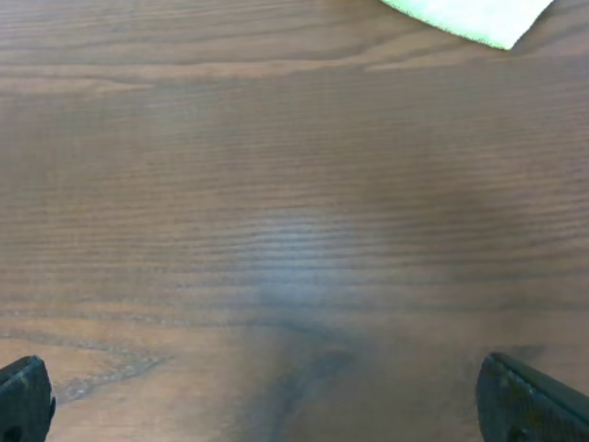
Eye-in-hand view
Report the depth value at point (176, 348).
193 mm

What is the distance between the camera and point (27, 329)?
199 mm

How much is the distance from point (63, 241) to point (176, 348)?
90 mm

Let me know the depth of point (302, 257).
217 mm

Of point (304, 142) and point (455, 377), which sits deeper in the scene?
point (304, 142)

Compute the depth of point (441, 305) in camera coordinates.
202 mm

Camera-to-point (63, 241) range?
225 mm

